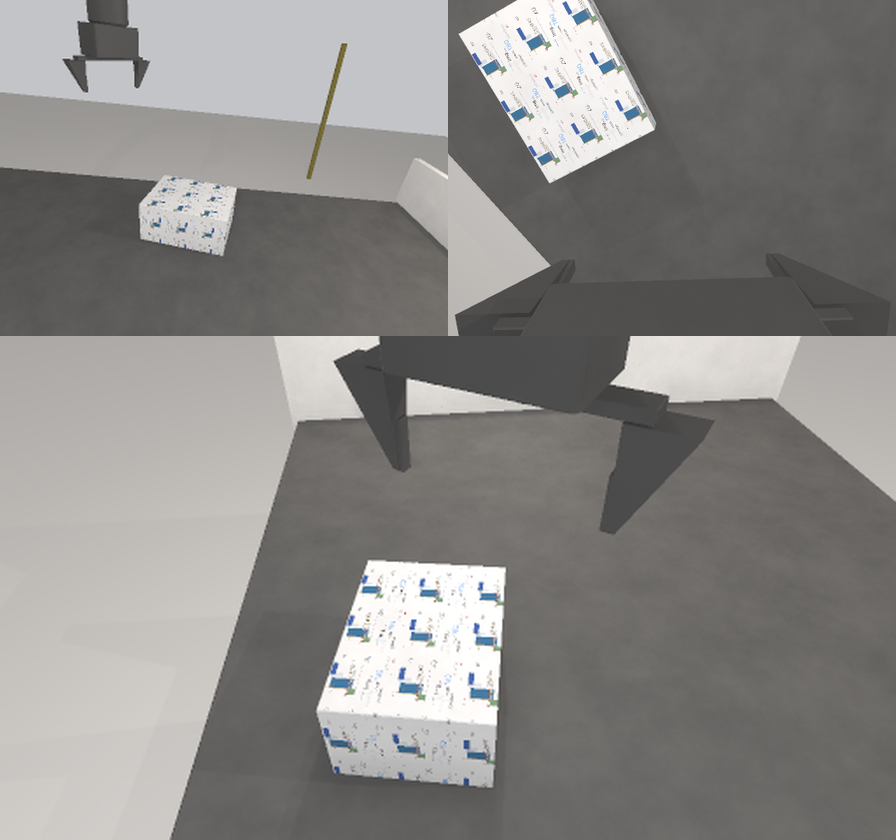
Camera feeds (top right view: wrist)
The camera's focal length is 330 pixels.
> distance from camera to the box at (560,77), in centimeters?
Maybe 35.7 cm.
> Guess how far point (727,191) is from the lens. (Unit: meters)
I'd say 0.488 m.
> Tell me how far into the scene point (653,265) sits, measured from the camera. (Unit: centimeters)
51.3 cm, roughly.
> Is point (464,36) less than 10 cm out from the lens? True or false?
False
